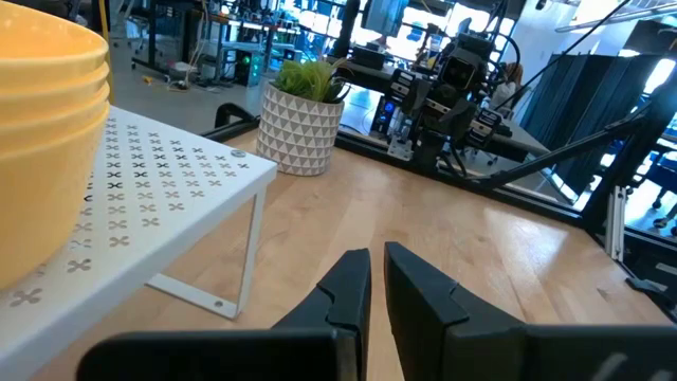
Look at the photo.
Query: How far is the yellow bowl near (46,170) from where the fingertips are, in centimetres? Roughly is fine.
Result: 9 centimetres.
